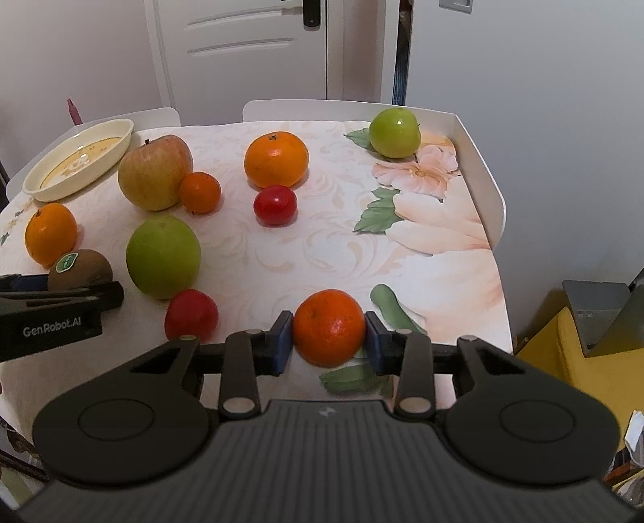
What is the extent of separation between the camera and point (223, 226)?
22.7 centimetres

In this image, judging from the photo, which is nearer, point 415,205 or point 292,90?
point 415,205

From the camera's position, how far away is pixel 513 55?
0.958 feet

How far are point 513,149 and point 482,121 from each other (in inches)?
3.02

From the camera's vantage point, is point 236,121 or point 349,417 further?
point 236,121

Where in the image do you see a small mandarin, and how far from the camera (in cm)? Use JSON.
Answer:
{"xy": [328, 326], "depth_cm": 12.1}

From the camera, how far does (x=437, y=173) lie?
0.282 m

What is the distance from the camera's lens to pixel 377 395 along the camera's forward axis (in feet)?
0.450

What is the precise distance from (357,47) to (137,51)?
941 millimetres

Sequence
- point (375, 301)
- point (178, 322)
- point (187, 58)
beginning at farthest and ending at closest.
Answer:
1. point (187, 58)
2. point (375, 301)
3. point (178, 322)

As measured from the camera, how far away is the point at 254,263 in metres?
0.200

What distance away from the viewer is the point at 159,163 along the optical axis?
21.0cm

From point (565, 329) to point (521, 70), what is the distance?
52.8 cm

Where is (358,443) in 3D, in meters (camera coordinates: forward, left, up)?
(0.046, -0.006, -0.036)

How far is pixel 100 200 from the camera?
0.262 meters

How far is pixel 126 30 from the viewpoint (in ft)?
2.562

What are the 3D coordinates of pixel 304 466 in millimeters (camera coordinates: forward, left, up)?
(40, 3, -37)

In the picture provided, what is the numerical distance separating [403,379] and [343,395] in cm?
8.1
